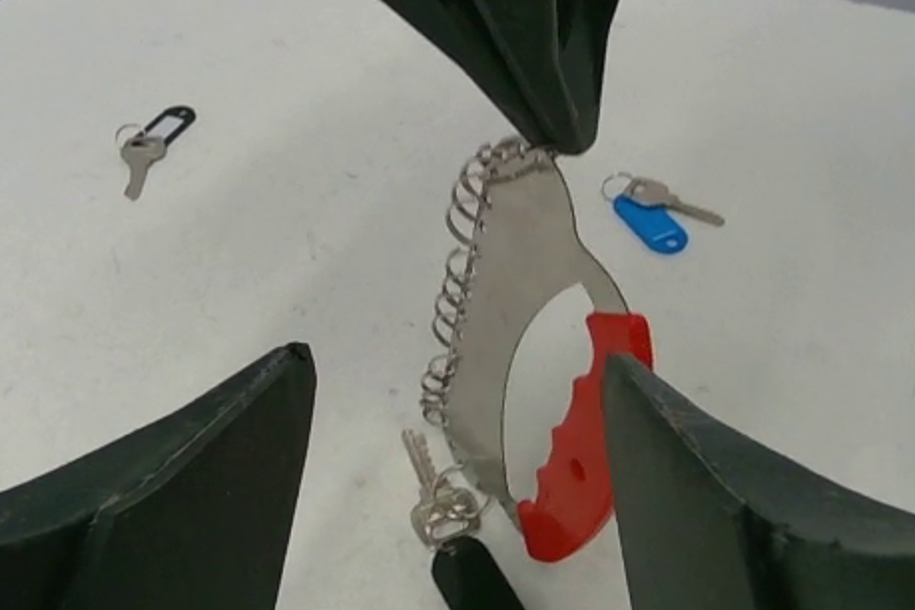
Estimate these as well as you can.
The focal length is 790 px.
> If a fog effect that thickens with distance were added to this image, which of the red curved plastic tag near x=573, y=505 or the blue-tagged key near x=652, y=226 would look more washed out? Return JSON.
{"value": "the blue-tagged key"}
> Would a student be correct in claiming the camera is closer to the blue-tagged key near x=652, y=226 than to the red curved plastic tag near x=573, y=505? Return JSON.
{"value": "no"}
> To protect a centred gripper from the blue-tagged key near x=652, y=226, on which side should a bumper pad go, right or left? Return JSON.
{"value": "right"}
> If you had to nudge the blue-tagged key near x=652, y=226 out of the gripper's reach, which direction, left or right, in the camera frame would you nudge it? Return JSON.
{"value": "right"}
